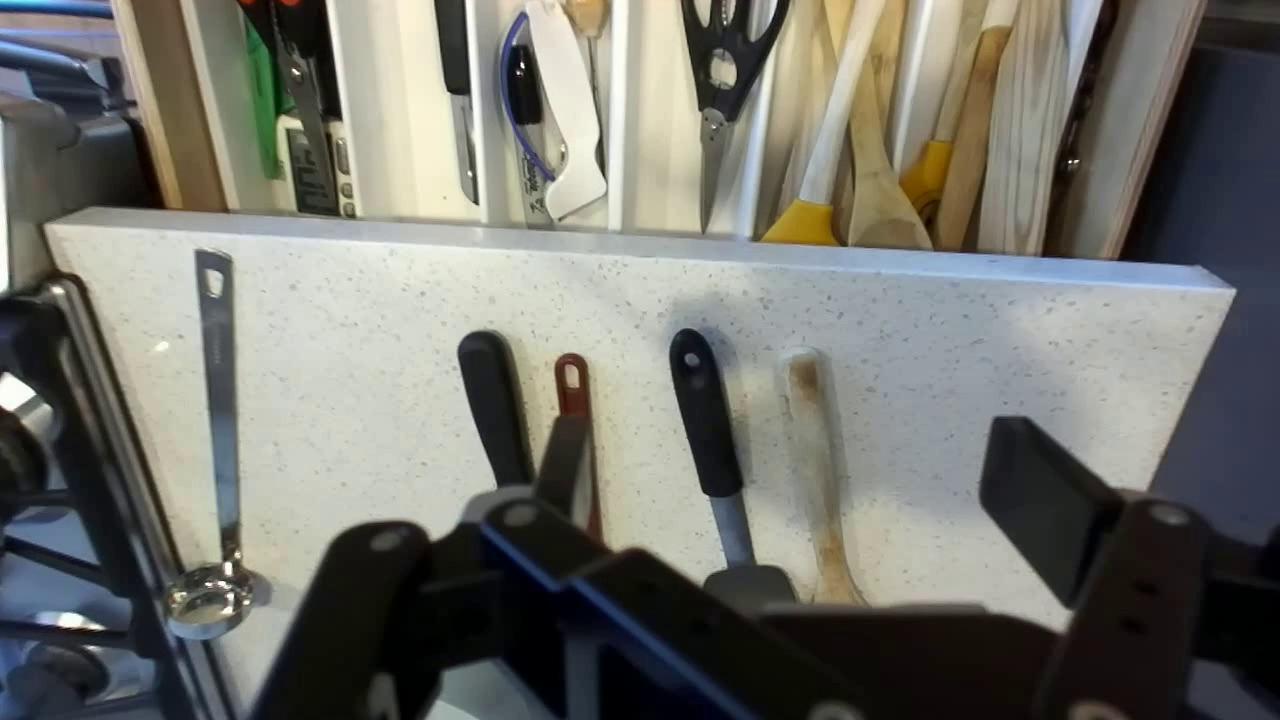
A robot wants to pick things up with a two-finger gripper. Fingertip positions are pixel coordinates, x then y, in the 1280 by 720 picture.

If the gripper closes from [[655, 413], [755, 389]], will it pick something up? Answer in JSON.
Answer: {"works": true}

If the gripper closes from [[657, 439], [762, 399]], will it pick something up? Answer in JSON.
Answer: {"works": true}

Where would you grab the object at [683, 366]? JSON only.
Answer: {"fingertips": [[674, 440], [749, 429]]}

